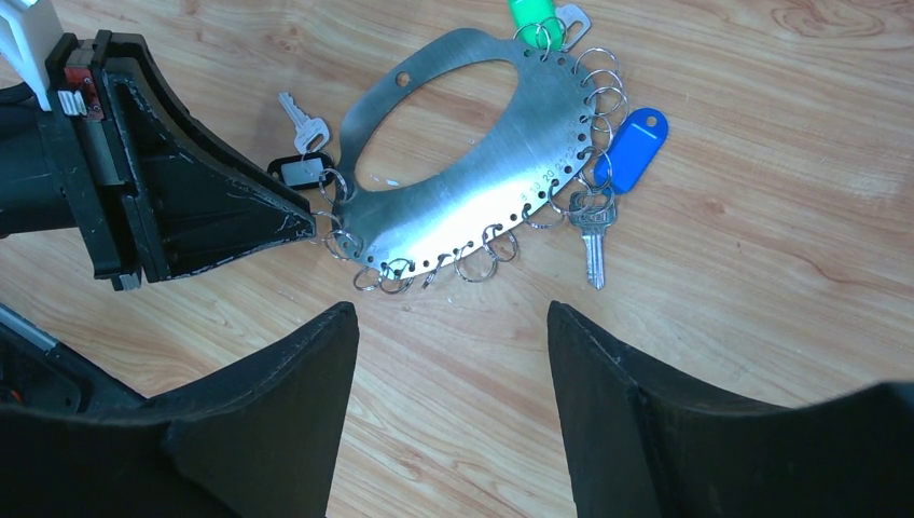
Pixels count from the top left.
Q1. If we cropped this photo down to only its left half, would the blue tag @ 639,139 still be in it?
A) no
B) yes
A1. A

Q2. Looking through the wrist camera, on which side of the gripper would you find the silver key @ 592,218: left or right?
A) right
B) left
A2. A

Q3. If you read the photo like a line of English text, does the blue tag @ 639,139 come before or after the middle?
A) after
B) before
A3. A

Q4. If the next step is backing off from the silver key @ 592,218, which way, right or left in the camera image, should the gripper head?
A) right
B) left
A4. B

